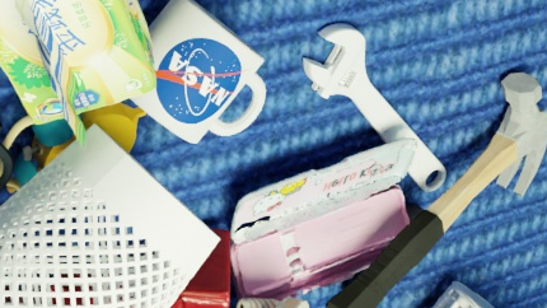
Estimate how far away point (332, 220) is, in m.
1.113
